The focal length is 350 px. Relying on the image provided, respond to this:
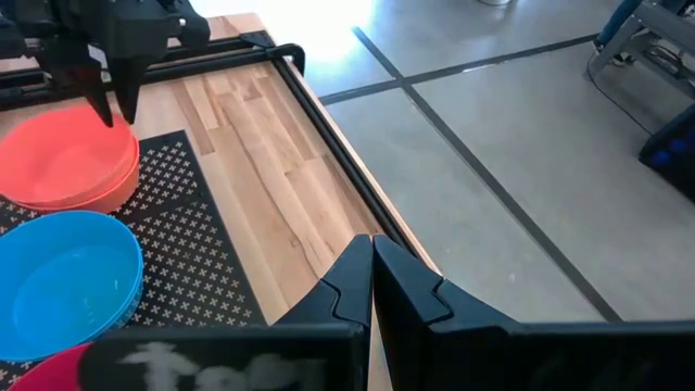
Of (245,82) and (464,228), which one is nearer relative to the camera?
(245,82)

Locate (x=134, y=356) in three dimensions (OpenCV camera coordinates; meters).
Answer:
(-0.020, 0.016, 0.034)

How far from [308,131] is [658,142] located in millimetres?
2286

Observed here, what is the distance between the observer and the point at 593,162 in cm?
203.2

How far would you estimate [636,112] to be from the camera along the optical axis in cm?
237.3

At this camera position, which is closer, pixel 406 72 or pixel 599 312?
pixel 599 312

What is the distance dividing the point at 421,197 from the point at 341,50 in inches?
46.77

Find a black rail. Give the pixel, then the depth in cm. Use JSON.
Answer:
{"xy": [325, 129], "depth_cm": 65.8}

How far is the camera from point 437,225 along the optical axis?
5.260ft

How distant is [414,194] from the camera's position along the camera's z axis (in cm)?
168.1

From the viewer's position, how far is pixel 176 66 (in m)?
0.685

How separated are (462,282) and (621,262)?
0.851 m

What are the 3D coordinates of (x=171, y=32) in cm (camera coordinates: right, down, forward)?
(-14.1, -13.1, 28.3)

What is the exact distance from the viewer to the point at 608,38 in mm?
2638

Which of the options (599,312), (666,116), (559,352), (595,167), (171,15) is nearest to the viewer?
(559,352)

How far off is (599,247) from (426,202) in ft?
2.858

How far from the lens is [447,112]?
2089 millimetres

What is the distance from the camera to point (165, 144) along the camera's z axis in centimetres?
42.4
